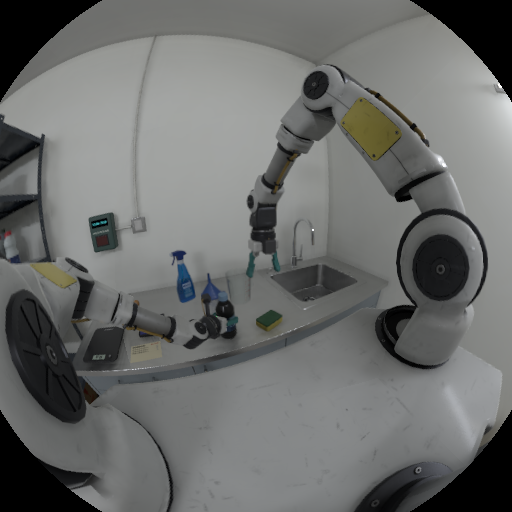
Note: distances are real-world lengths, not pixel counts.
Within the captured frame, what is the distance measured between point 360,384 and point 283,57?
1.863m

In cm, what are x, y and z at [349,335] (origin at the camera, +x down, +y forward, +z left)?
(9.5, 18.2, -11.2)

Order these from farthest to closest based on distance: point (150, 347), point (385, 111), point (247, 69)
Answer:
1. point (247, 69)
2. point (150, 347)
3. point (385, 111)

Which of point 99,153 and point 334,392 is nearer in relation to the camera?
point 334,392

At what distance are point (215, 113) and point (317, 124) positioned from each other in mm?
942

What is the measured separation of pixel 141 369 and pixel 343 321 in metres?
0.620

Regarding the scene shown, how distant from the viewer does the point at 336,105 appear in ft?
0.524

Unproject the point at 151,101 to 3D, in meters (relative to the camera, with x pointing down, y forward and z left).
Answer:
(-0.897, 0.642, 0.607)

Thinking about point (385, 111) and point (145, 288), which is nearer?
point (385, 111)

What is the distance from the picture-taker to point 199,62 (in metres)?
0.638

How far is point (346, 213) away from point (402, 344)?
4.116 ft

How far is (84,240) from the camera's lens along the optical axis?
0.711 meters

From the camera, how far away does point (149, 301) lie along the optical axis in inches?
33.09

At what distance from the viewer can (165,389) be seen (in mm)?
119

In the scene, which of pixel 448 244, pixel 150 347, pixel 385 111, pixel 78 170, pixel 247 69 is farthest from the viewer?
pixel 247 69

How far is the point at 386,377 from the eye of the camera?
4.45 inches

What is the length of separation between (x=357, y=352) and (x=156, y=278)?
1.080m

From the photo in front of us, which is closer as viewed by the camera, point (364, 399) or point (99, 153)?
point (364, 399)

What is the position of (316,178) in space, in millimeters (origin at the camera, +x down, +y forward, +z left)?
(-589, 1229, -459)

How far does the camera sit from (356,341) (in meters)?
0.170

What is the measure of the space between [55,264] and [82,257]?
968mm

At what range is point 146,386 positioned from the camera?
11.7cm

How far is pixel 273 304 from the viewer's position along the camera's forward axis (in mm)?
825
